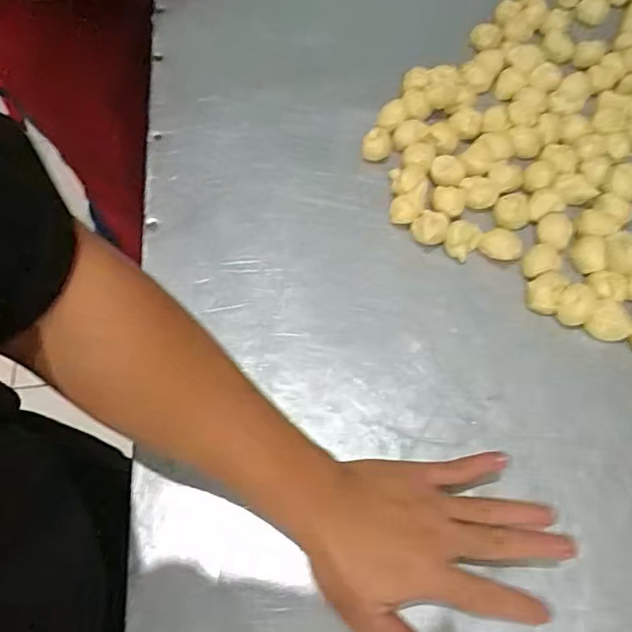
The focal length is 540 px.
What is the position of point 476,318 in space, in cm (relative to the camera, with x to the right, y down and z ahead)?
(13.6, 0.2, 46.2)

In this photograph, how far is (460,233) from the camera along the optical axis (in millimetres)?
476

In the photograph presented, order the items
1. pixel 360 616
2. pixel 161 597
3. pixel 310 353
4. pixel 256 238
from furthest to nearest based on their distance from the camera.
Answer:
pixel 256 238 > pixel 310 353 > pixel 161 597 > pixel 360 616

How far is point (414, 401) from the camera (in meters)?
0.426

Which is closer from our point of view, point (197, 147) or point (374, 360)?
point (374, 360)

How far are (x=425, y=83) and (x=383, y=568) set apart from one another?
0.440 m

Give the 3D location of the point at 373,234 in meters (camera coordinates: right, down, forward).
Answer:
(0.052, -0.074, 0.494)

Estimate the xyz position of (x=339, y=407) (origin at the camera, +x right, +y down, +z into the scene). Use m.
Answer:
(0.018, 0.071, 0.422)

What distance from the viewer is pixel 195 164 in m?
0.534

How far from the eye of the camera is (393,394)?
429 millimetres

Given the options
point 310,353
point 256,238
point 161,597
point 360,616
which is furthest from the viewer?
point 256,238

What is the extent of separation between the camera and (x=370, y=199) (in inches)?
20.08

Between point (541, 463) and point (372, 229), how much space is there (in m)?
0.240

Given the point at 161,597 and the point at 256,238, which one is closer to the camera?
the point at 161,597

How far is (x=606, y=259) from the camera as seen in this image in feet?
1.520

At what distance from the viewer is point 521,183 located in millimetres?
506

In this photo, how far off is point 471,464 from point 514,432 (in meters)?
0.068

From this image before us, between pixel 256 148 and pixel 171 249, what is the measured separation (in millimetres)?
140

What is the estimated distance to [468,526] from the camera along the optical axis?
349 millimetres

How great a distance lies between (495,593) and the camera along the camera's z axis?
1.102 ft

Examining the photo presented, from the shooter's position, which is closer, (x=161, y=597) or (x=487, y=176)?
(x=161, y=597)

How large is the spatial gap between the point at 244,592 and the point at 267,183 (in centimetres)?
35.1

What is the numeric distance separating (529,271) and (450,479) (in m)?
0.200
